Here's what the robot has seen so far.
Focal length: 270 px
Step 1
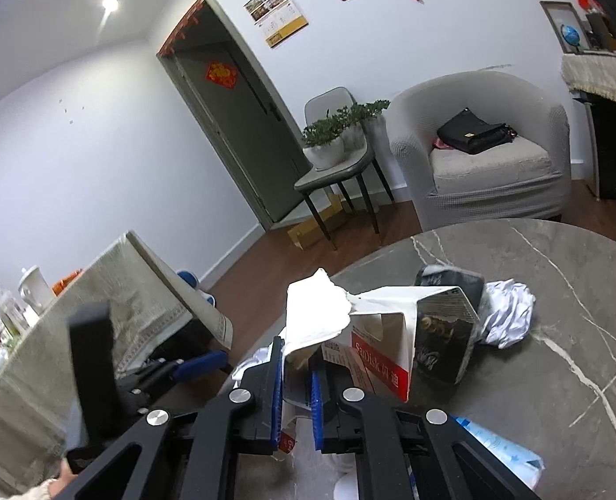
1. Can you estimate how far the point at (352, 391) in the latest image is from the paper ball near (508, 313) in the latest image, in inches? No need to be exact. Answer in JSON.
{"answer_in": 5}
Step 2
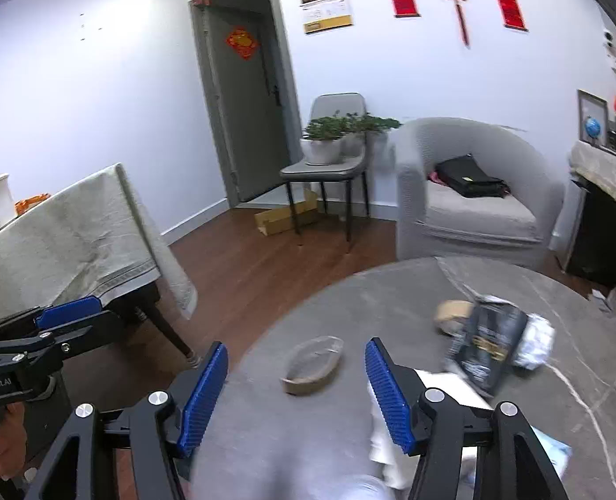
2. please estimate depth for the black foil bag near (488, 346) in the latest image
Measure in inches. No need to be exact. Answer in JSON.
{"answer_in": 7}
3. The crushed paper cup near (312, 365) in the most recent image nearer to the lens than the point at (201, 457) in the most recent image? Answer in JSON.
{"answer": false}
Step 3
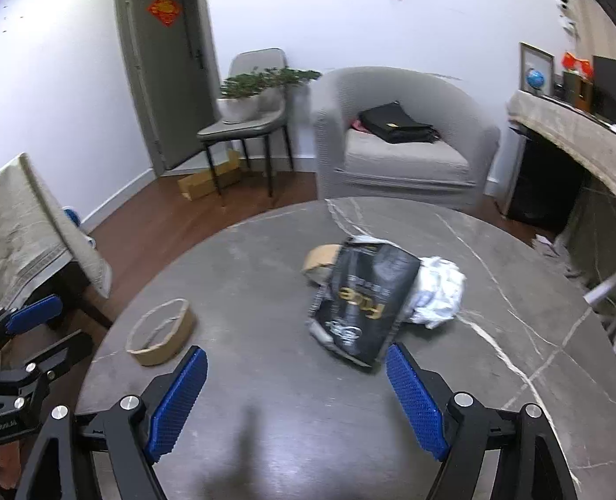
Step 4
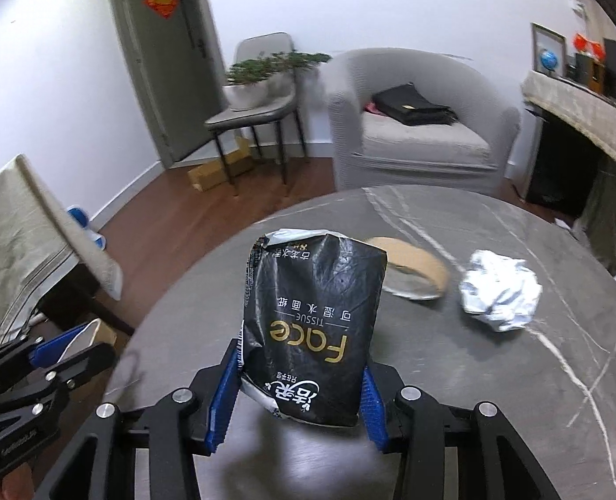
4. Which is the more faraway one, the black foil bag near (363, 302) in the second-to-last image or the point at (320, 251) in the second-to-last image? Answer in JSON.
{"answer": "point at (320, 251) in the second-to-last image"}
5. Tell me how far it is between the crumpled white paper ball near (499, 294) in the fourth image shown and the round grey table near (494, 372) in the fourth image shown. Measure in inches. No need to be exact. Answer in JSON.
{"answer_in": 2}
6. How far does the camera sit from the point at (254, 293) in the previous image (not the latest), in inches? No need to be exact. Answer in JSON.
{"answer_in": 9}
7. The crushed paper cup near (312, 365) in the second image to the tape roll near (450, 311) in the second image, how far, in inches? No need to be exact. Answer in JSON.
{"answer_in": 5}
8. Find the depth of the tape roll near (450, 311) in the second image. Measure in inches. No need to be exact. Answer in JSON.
{"answer_in": 9}
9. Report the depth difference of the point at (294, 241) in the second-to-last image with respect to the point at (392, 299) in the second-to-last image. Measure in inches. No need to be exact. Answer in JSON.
{"answer_in": 4}
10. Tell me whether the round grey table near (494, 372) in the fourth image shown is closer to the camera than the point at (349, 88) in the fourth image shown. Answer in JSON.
{"answer": true}
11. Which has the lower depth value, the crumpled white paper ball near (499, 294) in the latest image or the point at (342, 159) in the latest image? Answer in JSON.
{"answer": "crumpled white paper ball near (499, 294) in the latest image"}
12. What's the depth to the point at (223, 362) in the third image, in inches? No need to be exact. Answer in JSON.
{"answer_in": 7}
